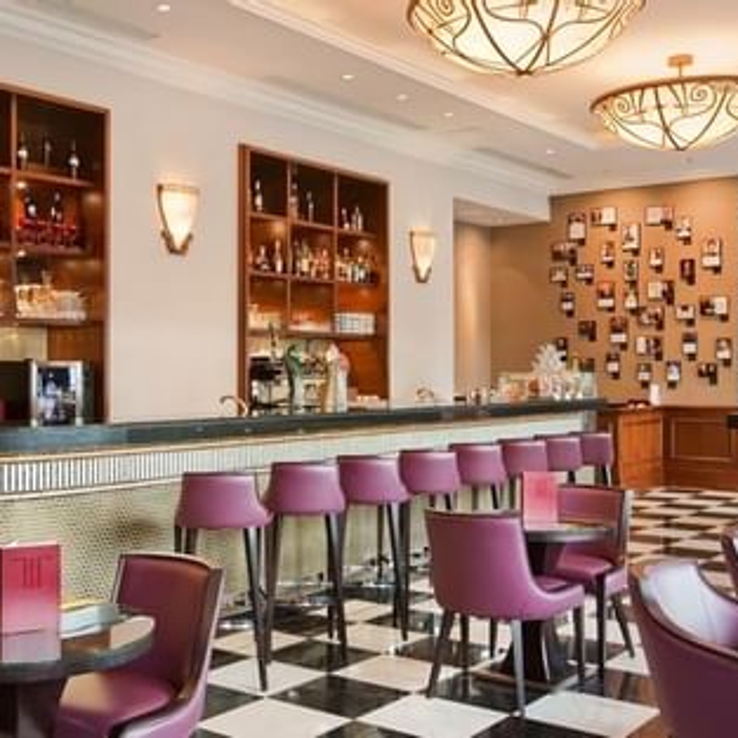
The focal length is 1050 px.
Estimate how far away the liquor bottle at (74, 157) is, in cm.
721.1
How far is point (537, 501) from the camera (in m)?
4.598
